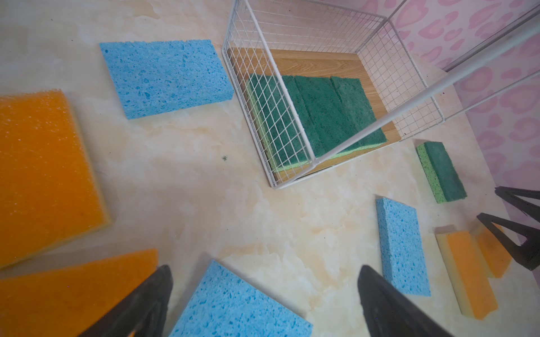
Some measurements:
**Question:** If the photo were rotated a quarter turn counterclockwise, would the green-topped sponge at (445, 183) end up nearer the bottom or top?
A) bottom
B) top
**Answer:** B) top

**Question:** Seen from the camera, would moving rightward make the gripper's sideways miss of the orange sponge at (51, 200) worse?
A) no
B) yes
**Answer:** B) yes

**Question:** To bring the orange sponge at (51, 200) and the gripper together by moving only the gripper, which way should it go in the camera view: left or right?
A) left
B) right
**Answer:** A) left

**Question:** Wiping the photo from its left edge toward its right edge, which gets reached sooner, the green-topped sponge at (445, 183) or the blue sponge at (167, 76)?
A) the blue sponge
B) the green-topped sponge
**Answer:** A) the blue sponge

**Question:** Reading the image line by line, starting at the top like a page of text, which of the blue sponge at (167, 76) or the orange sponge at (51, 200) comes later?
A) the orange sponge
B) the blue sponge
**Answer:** A) the orange sponge

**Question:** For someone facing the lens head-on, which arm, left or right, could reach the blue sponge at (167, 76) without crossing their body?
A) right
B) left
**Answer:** A) right

